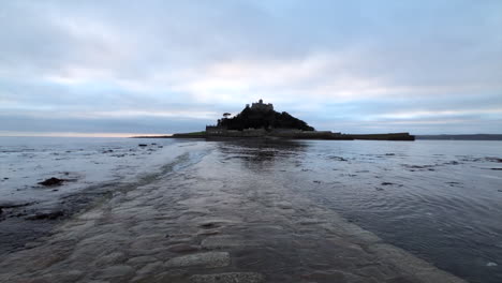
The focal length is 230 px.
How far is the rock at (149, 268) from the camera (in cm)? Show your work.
Edge pixels: (137, 273), (162, 261)
True size ≈ 39.8 cm
Size in pixels = √((162 - 137)² + (273 - 261)²) = 28 px
Distance = focal length · true size / size in pixels = 230 · 39.8 / 28 = 326.9 cm
